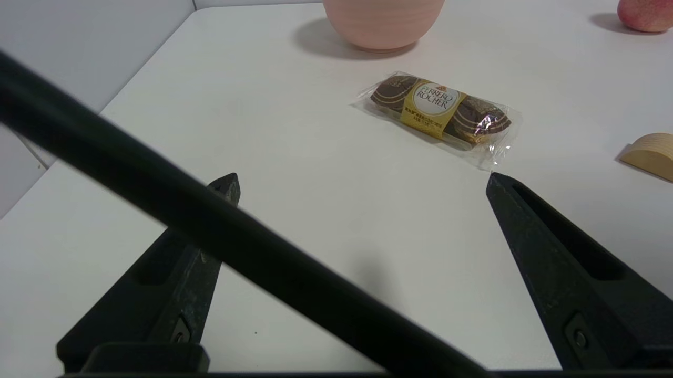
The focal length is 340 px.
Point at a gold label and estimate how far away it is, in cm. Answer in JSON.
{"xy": [433, 100], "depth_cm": 26.9}
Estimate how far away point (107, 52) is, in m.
0.347
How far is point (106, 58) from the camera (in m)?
0.347
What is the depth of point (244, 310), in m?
0.182
